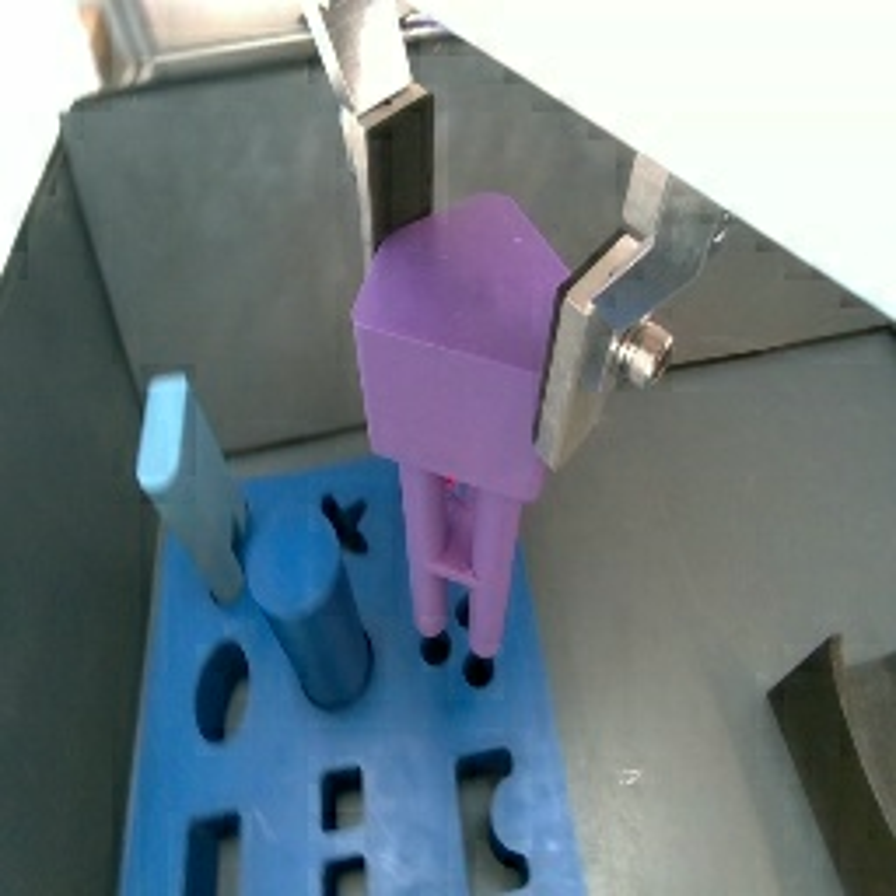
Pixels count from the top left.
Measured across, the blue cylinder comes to 38 millimeters.
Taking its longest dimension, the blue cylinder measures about 99 millimeters.
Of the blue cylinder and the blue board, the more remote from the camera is the blue board.
